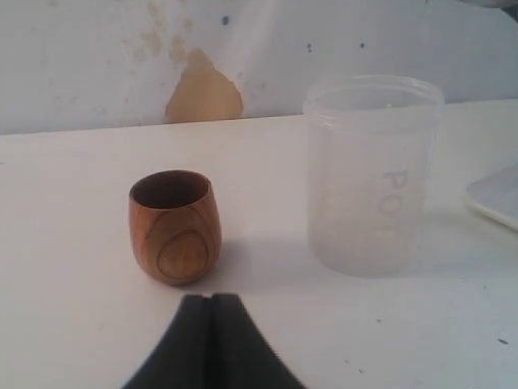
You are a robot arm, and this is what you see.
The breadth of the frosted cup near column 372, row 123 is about 8.5 centimetres.
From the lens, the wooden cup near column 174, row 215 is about 37.0 centimetres away.
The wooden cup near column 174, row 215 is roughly 7.0 centimetres across.
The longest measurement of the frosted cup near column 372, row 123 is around 16.1 centimetres.
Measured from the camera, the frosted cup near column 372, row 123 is 34.6 centimetres away.
